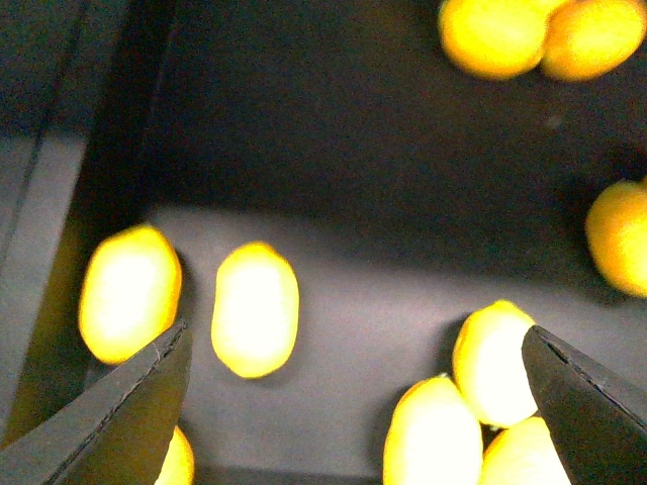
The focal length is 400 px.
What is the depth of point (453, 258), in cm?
30.7
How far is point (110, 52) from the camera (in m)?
0.260
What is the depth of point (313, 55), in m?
0.358
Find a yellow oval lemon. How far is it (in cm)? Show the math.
Location: (255, 323)
Endpoints: (250, 378), (262, 242)
Apparent span = √((262 − 250)² + (378 − 242)²) = 137 px
Actual span ≈ 8.7 cm
Depth = focal length × actual span / apparent span = 400 × 8.7 / 137 = 25.4 cm
